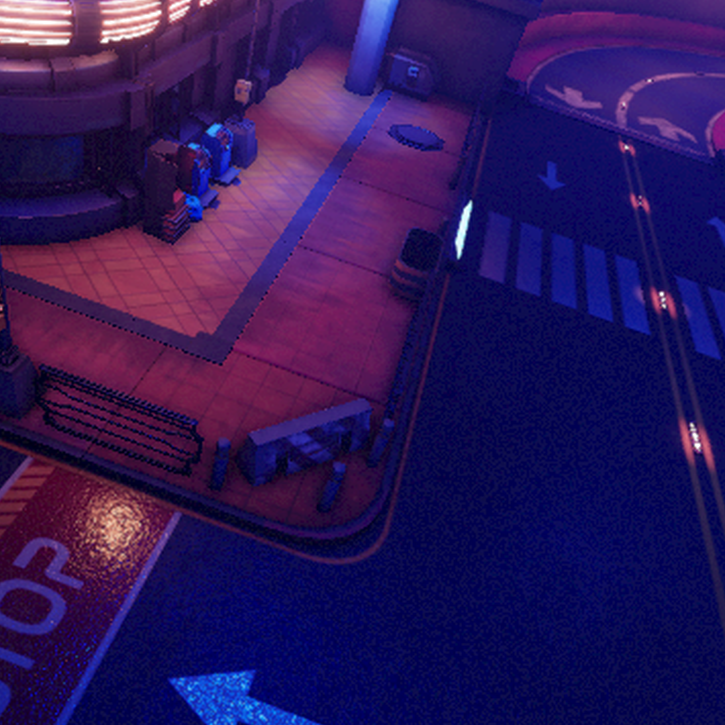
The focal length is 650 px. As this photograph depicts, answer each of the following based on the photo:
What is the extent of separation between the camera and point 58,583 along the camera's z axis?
8474 mm

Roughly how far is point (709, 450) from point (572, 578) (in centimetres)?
631

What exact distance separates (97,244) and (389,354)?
709cm

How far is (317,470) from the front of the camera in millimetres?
11429

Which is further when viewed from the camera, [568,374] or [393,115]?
[393,115]

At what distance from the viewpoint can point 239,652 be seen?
27.8ft

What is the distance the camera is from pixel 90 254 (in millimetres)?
14616

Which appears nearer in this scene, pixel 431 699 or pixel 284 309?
pixel 431 699

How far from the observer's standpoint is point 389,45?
98.0ft

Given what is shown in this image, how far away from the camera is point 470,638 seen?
9824mm

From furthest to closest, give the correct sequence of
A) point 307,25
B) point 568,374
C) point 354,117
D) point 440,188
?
point 307,25 > point 354,117 > point 440,188 > point 568,374

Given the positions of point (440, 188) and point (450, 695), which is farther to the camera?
point (440, 188)

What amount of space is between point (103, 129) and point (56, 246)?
2.64m

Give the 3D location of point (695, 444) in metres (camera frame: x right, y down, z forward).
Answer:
(7.53, 2.02, 15.78)

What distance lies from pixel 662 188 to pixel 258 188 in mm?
18423

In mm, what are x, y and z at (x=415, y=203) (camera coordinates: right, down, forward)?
(1487, -4668, 21551)

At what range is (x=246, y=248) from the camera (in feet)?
54.7

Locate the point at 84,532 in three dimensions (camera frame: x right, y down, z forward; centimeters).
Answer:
(-423, 257, 925)

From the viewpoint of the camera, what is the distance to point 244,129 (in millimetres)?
19709

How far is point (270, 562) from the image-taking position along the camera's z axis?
9.82 m

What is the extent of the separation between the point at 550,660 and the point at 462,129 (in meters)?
22.7

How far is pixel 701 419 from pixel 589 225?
980 cm

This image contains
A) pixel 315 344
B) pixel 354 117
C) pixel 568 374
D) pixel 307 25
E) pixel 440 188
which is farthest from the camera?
pixel 307 25
